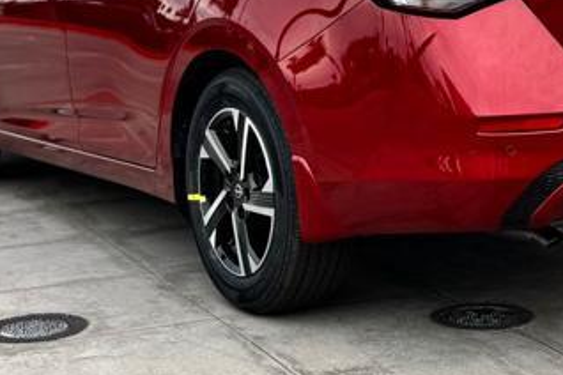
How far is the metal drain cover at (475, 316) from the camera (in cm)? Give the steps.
Opposite edges: (430, 316), (533, 316)
True span ≈ 32.3 cm
Apparent span = 533 - 430 = 103 px
Focal length ≈ 1510 px
Depth = focal length × true span / apparent span = 1510 × 32.3 / 103 = 473.5 cm
